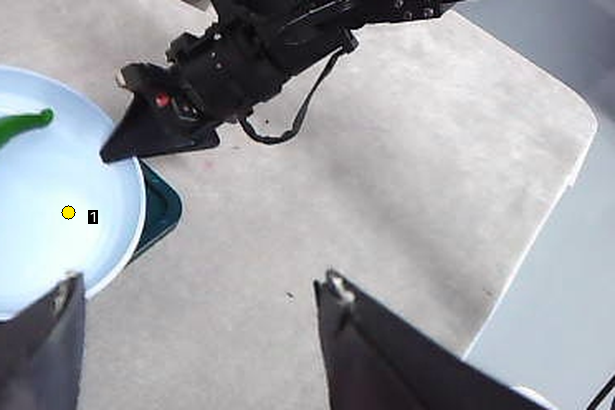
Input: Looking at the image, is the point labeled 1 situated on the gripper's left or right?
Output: left
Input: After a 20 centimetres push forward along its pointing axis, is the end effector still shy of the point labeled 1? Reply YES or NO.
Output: YES
